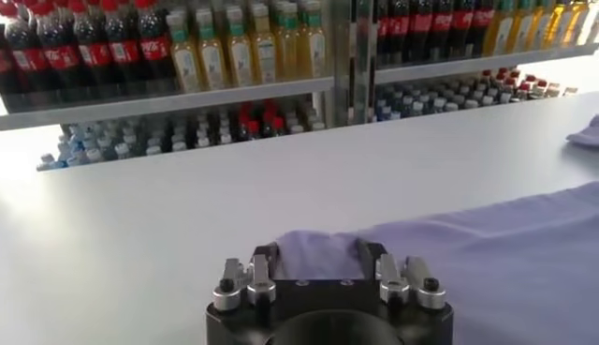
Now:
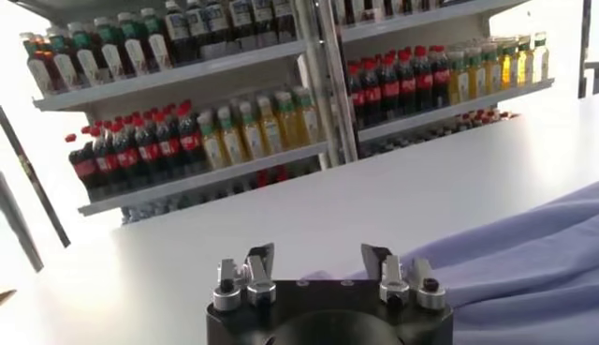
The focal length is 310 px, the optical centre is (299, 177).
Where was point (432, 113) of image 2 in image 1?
[459, 63]
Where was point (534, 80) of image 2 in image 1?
[579, 42]
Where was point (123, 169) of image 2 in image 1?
[55, 72]
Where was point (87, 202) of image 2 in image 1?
[5, 113]
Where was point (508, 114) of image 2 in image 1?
[535, 79]
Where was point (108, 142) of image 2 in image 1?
[31, 29]
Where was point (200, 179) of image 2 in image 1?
[167, 102]
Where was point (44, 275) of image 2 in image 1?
out of view
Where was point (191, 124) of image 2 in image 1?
[157, 24]
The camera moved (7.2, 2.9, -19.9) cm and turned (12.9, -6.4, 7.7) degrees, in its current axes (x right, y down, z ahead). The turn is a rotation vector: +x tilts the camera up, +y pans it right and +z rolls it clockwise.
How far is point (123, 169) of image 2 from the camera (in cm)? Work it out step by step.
Match in image 1: (55, 72)
Lens distortion: small
Without the rotation = (55, 72) rotated by (-12.9, 6.4, -7.7) degrees = (108, 177)
Parallax in x = 108 - 123 = -15 px
Pixels from centre = 108 - 299 = -191 px
Depth = (focal length · move right - pixels from centre · move ahead) / parallax = (310 · 7.2 - (-191) · (-19.9)) / (-15) = (2232 - 3800.9) / (-15) = -1568.9 / (-15) = 104.6 cm
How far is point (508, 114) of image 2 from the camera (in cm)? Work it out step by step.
Match in image 1: (535, 79)
Lens distortion: small
Without the rotation = (535, 79) rotated by (-12.9, 6.4, -7.7) degrees = (567, 113)
Parallax in x = 567 - 508 = 59 px
Pixels from centre = 567 - 299 = 268 px
Depth = (focal length · move right - pixels from centre · move ahead) / parallax = (310 · 7.2 - 268 · (-19.9)) / 59 = (2232 - (-5333.2)) / 59 = 7565.2 / 59 = 128.2 cm
